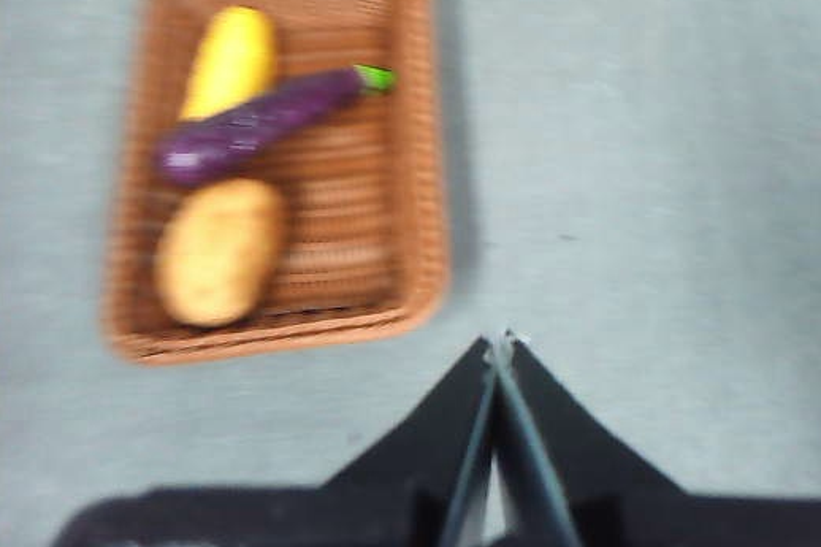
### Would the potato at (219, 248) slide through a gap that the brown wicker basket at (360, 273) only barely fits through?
Yes

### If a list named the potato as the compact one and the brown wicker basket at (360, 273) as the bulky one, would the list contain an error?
No

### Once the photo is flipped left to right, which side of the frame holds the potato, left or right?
Right

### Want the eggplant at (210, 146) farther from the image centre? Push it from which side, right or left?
Right

